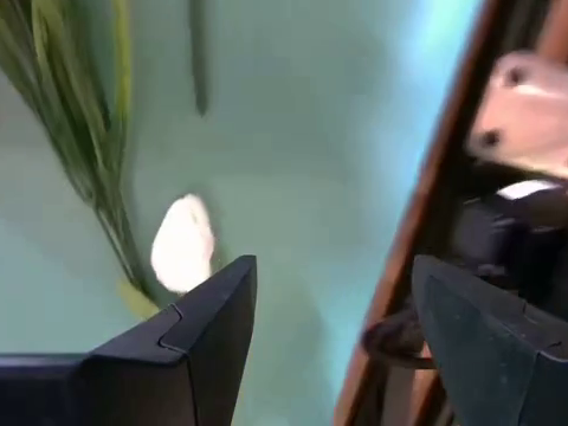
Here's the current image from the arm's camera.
TCP correction for the metal bracket: Right by 124 mm, then up by 27 mm.
the metal bracket forward separation from the fingertips along the approach axis: 107 mm.
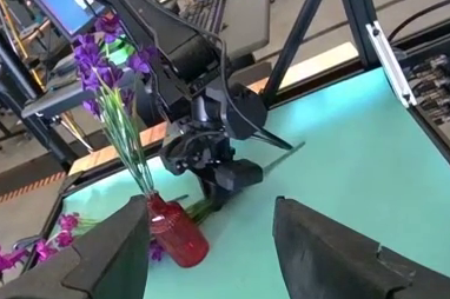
TCP correction for the unlabelled red vase: Left by 11 mm, then down by 244 mm.
the unlabelled red vase forward separation from the fingertips along the approach axis: 364 mm.
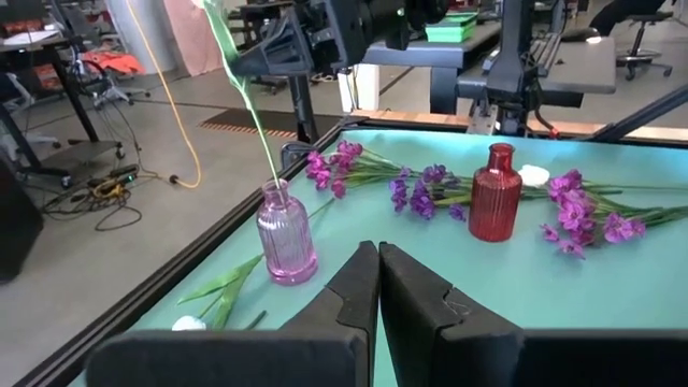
the unlabelled red vase seen at 498,183 forward separation from the fingertips along the approach axis: 310 mm.
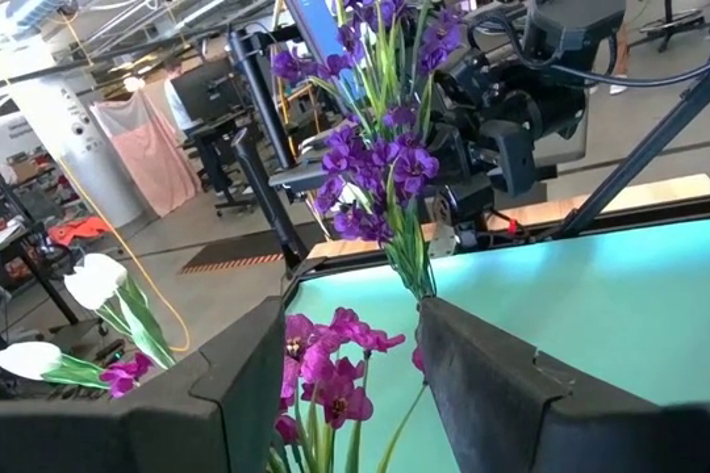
the purple flower seen at 328,196 forward separation from the fingertips along the approach axis: 278 mm.
